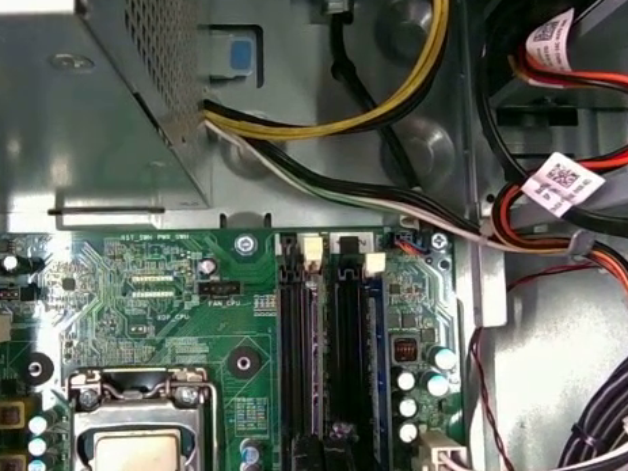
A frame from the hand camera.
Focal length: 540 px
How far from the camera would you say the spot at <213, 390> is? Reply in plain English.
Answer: It's 190 millimetres away.
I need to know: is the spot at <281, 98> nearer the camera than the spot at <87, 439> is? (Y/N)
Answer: N
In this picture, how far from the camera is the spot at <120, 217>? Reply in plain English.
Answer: The spot at <120, 217> sits about 199 millimetres away.
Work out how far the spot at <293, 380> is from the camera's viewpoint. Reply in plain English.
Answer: I'd estimate 193 millimetres.
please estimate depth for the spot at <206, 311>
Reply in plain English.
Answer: It's roughly 196 millimetres from the lens.
